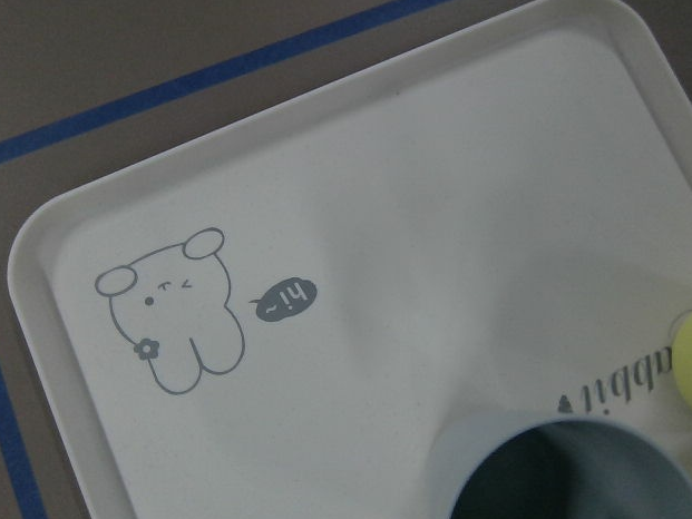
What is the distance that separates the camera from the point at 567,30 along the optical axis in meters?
0.250

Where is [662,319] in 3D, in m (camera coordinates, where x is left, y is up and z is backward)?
(-0.142, -0.027, -0.232)

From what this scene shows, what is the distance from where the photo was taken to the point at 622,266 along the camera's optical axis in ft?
0.771

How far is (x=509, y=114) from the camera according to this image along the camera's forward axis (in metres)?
0.244

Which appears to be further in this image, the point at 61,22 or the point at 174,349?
the point at 61,22

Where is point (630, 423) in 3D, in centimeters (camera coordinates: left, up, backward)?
(-12.4, -7.2, -22.6)

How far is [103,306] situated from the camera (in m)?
0.227

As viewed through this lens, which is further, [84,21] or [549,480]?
[84,21]

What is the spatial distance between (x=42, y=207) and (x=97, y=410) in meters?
0.090

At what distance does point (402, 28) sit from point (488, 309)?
0.140 meters

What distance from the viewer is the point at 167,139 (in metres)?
0.241

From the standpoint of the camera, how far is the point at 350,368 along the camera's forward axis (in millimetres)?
225

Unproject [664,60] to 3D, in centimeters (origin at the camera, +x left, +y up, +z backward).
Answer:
(-14.8, 9.3, -24.0)

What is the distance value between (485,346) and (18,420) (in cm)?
20.4

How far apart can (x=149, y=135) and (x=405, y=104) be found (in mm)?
120

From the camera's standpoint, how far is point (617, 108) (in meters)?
0.246

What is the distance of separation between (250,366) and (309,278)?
1.81 inches

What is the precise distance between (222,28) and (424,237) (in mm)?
139

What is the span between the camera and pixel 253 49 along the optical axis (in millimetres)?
248

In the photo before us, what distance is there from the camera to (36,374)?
8.83 inches

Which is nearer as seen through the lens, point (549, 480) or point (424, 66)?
point (549, 480)
